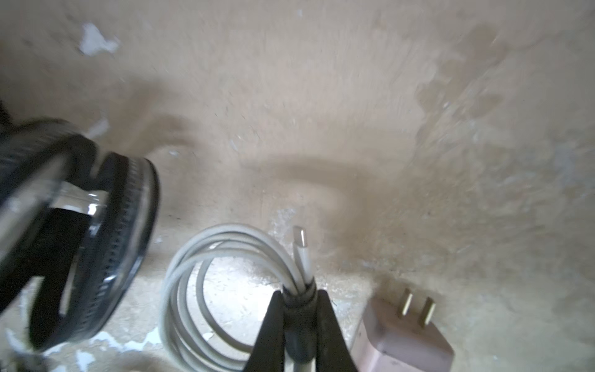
1. If I'm looking through this camera, how far away is pixel (176, 91)? Answer in a sentence.
Pixel (176, 91) sits about 5.8 inches away.
2. If I'm looking through this camera, how far away is pixel (337, 208)? Answer in a sentence.
Pixel (337, 208) sits about 5.4 inches away.
3. If I'm looking through this camera, how far away is pixel (151, 319)? Answer in a sentence.
Pixel (151, 319) sits about 6.0 inches away.
4. If I'm looking through this camera, how far away is pixel (382, 179)? Answer in a sentence.
Pixel (382, 179) sits about 5.2 inches away.
5. If I'm looking through this camera, how far away is pixel (468, 181)? Answer in a sentence.
Pixel (468, 181) sits about 5.0 inches away.
